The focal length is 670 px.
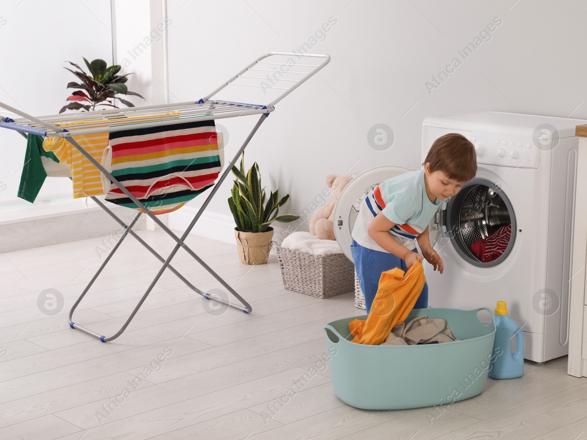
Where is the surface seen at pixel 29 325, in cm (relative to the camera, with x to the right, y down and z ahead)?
(-108, 43, 276)

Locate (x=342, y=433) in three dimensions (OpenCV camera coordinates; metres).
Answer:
(0.14, 0.60, 1.89)

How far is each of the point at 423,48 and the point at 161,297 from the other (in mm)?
1600

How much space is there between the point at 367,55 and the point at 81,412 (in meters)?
1.98

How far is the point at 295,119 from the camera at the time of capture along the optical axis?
3.55 metres

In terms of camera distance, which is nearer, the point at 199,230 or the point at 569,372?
the point at 569,372

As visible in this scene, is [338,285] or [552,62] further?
[338,285]

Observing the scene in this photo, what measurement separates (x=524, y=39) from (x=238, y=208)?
163 cm

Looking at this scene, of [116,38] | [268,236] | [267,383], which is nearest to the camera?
[267,383]

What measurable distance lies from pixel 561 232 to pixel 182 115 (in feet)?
4.71

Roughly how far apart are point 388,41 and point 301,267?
3.57 ft

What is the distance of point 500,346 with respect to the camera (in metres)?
2.21

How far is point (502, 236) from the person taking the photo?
2.38 metres

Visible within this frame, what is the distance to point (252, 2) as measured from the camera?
3.65 m

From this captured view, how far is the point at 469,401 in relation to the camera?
6.77 ft

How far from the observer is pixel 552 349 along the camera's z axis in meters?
2.32

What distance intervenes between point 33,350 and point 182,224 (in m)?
1.83

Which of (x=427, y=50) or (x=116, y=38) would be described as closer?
(x=427, y=50)

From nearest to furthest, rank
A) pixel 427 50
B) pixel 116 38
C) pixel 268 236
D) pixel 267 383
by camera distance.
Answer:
pixel 267 383 < pixel 427 50 < pixel 268 236 < pixel 116 38

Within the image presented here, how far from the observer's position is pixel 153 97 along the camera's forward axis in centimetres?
425

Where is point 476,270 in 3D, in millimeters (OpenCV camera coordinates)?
(653, 181, 2407)

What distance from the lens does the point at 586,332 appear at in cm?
218

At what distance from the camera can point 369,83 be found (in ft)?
10.3
